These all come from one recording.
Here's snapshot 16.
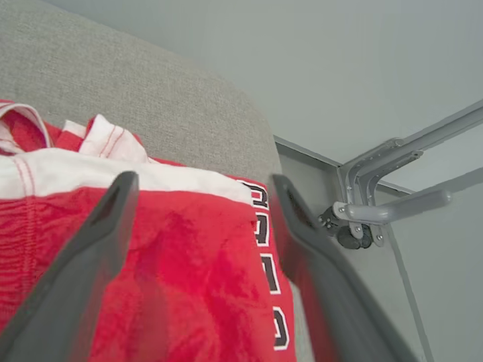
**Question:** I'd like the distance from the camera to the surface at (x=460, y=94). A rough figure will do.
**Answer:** Around 766 millimetres.

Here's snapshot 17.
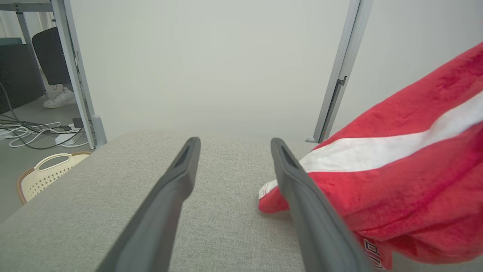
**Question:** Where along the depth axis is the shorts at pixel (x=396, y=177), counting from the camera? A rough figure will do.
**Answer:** That's 160 millimetres.

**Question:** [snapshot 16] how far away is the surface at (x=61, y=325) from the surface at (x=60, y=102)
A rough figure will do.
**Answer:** I'd say 179 millimetres.

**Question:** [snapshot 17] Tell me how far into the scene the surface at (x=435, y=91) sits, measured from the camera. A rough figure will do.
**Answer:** The depth is 176 millimetres.

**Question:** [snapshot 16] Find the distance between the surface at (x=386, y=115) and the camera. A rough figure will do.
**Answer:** 827 millimetres or so.

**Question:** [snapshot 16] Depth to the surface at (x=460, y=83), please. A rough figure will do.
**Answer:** Estimated at 733 millimetres.

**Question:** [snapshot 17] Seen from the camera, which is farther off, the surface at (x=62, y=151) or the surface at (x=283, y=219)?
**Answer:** The surface at (x=62, y=151) is deeper.

